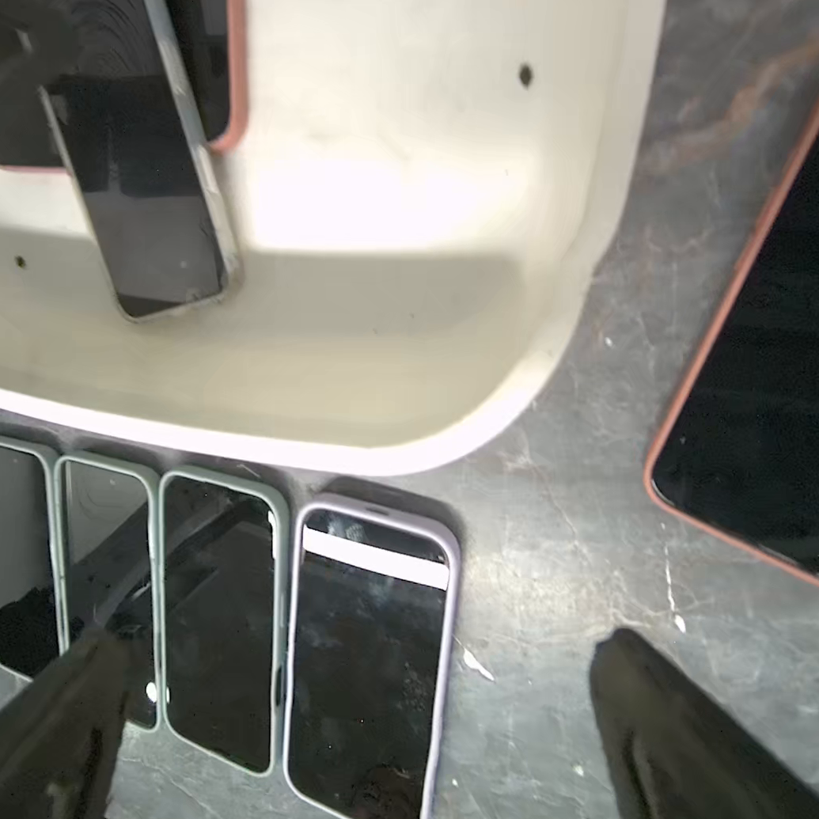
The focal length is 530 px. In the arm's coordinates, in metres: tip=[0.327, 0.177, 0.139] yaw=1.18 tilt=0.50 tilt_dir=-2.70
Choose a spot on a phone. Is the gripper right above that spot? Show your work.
Phone: at (373, 559)
Going straight down, the gripper lands at: (489, 439)
Gap right in the image ≈ -0.050 m
Gap up in the image ≈ -0.056 m
Image right, in the arm's axes = (cos(yaw), sin(yaw)) = (cos(1.18), sin(1.18)) = (0.381, 0.925)
Image up, in the arm's axes = (-sin(yaw), cos(yaw)) = (-0.925, 0.381)
Move = gap right * image right + gap up * image up = -0.050 * (0.381, 0.925) + (-0.056) * (-0.925, 0.381) = (0.033, -0.068) m
New position = tip + move = (0.327, 0.177) + (0.033, -0.068) = (0.360, 0.109) m
Length of the move = sqrt(0.033^2 + (-0.068)^2) = 0.076 m
Lined up (within 0.02 m)? 0.076 >= 0.02, so no
